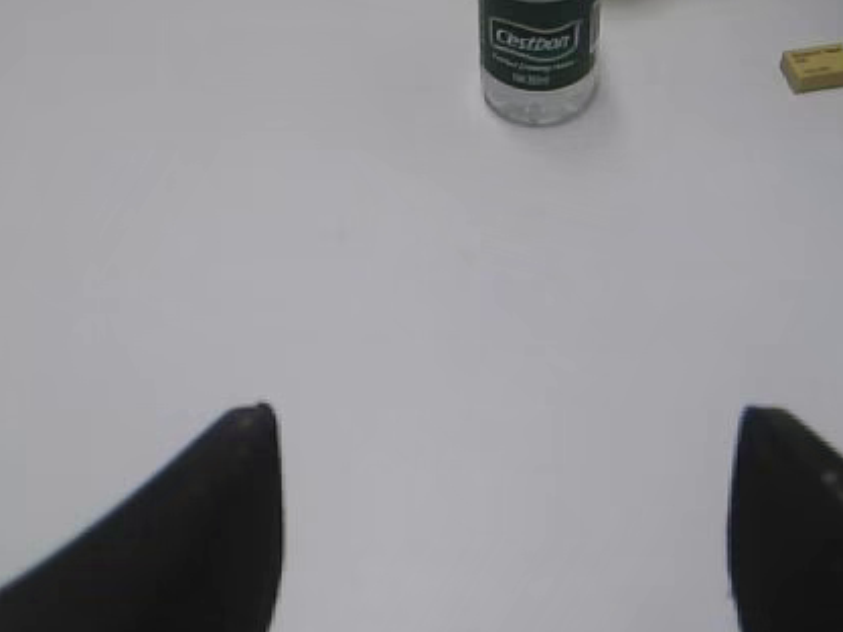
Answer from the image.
> Could the gripper sweep through the whole right half of the photo and hit the yellow eraser?
yes
> Suppose the yellow eraser is slid to the right in the camera's view while the gripper stays still. Relative to the gripper, is the yellow eraser moving toward it or away from it?
away from it
